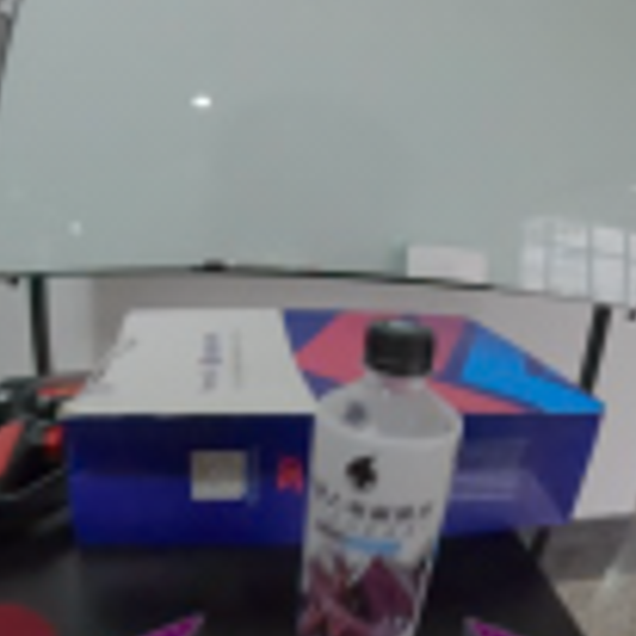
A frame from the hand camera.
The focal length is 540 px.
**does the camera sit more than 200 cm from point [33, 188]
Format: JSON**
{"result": false}

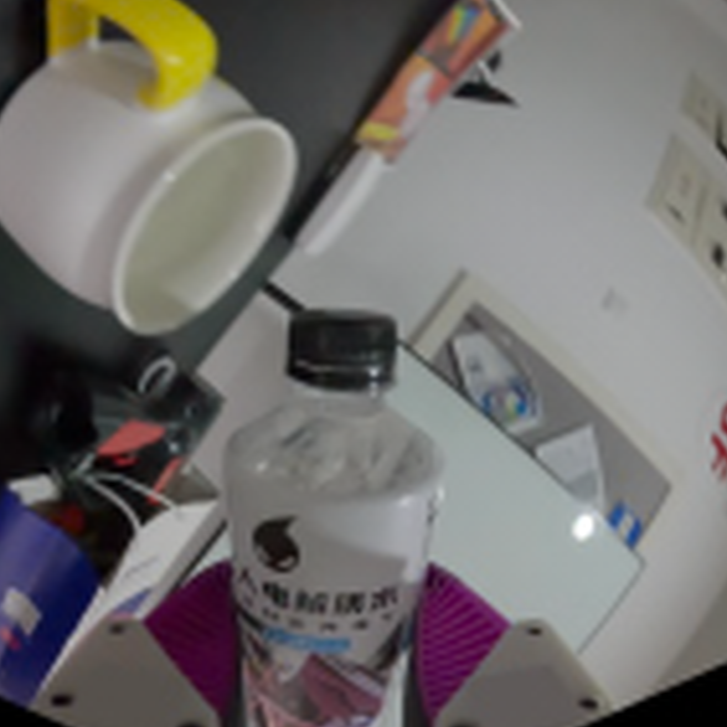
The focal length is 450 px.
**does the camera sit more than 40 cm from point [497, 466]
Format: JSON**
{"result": true}

